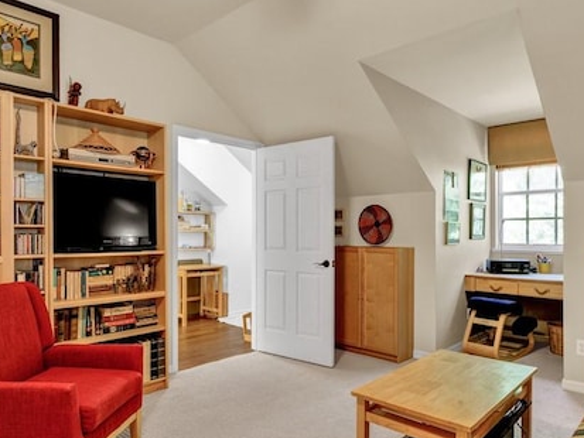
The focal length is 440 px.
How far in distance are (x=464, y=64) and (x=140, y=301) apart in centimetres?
299

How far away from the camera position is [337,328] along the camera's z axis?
437 centimetres

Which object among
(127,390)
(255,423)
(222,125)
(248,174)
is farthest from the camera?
(248,174)

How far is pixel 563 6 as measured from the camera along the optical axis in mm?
2326

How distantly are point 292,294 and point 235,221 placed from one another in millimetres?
2144

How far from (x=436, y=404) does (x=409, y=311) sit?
237 centimetres

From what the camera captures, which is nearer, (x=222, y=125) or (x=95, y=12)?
(x=95, y=12)

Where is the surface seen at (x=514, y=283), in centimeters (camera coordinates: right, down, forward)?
(212, 62, 406)

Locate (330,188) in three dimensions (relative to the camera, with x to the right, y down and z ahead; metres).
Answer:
(0.33, -0.25, 3.78)

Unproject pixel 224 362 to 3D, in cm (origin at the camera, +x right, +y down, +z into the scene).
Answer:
(-61, 131, 388)

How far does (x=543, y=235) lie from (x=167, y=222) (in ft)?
12.9

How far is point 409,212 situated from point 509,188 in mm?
1657

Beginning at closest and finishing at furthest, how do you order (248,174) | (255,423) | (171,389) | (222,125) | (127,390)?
(127,390) < (255,423) < (171,389) < (222,125) < (248,174)

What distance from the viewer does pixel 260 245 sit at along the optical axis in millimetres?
4310

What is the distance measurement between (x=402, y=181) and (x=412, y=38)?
142cm

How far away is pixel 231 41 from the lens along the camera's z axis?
3.48m

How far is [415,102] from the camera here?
3804mm

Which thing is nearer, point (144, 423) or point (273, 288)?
point (144, 423)

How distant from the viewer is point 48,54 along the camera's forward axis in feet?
10.2

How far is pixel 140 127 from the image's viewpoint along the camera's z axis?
3.49 metres

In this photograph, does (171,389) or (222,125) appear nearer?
(171,389)

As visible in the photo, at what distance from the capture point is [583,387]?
9.88 feet

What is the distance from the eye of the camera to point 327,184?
380cm
